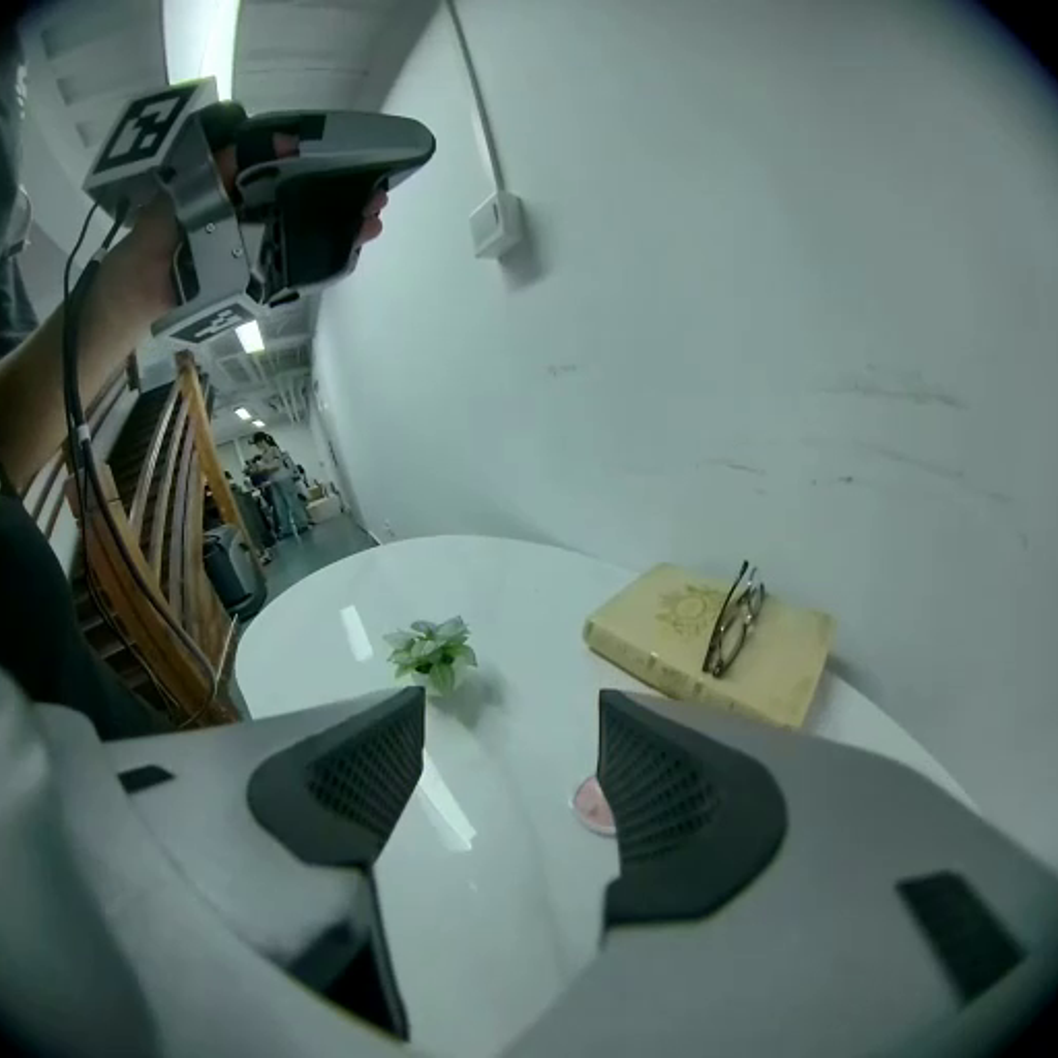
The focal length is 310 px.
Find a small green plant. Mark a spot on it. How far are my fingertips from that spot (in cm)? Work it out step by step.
Where the fingertips would meet: pixel (484, 685), depth ≈ 10.7 cm
Small green plant: pixel (434, 651), depth ≈ 27.5 cm
Forward = object depth - fingertip depth = 27.5 - 10.7 = 16.8 cm
Right of the fingertips ≈ -5.6 cm
Down from the fingertips ≈ 5.2 cm
Total distance = √(forward² + right² + down²) = √(16.8² + (-5.6)² + 5.2²) = 18.5 cm
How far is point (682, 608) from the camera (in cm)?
29.2
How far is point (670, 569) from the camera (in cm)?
35.5
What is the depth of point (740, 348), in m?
0.233
